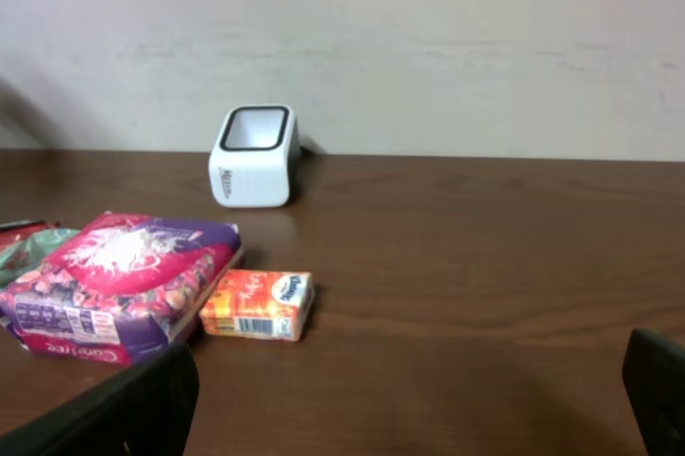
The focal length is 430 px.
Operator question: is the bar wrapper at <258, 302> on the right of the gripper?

No.

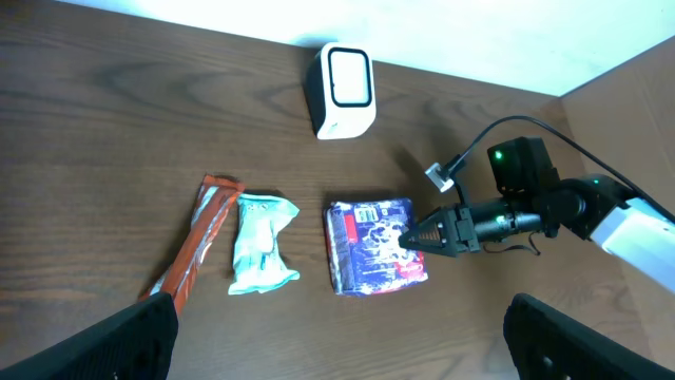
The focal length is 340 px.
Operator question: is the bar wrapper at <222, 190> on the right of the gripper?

No.

